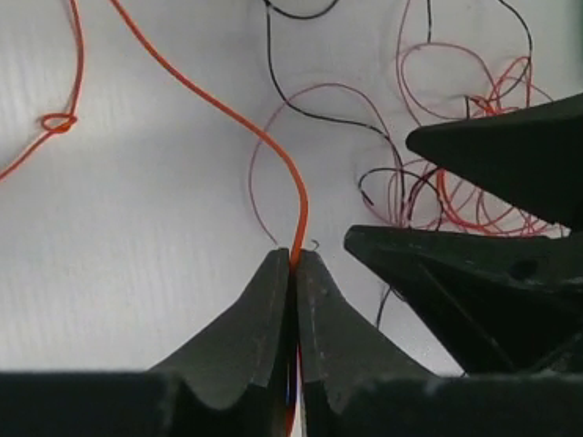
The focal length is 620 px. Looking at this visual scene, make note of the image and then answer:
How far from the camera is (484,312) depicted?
214 mm

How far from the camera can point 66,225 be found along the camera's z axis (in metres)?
0.271

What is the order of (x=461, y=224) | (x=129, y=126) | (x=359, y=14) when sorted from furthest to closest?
(x=461, y=224) > (x=359, y=14) > (x=129, y=126)

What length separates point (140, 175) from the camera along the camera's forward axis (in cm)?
28.5

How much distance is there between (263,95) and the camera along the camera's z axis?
0.313 meters

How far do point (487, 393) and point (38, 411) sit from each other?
0.024 m

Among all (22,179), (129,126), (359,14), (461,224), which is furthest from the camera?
(461,224)

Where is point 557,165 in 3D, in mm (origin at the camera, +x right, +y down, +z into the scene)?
(105, -21, 245)

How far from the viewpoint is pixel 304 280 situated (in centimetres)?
11.9

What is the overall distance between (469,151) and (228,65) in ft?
0.403

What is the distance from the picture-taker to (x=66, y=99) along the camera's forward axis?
26.0 centimetres

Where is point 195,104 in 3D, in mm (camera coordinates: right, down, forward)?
(-48, -55, 293)

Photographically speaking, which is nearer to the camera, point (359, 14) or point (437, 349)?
point (359, 14)

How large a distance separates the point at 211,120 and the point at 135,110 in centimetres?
3.8

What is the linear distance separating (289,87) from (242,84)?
0.028 meters

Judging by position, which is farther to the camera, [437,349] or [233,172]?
[437,349]

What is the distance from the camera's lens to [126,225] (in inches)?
11.26

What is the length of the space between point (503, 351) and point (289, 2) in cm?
19.9

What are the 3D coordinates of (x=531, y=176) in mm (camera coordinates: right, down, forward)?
(98, -17, 254)

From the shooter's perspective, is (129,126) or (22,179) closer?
(22,179)

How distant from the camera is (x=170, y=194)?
0.969ft

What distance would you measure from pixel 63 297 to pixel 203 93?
0.375 ft

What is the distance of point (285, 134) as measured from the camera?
325mm
